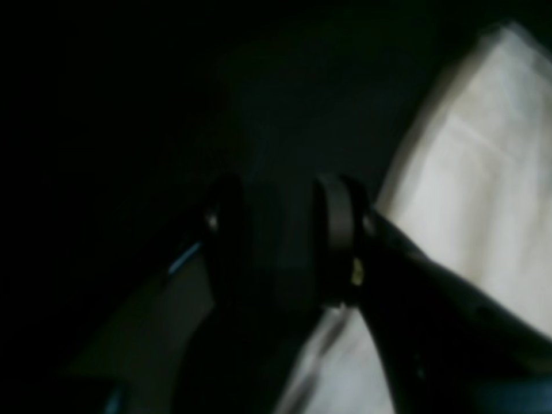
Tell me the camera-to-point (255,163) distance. Approximately 148 mm.
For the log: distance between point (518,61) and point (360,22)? About 88 mm, straight-line.
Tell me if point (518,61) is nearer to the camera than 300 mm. Yes
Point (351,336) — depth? Around 148 mm.
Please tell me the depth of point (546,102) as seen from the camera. Roughly 162 mm from the viewpoint.
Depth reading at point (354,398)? I'd say 147 mm.
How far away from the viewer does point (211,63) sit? Point (211,63) sits about 147 mm away.
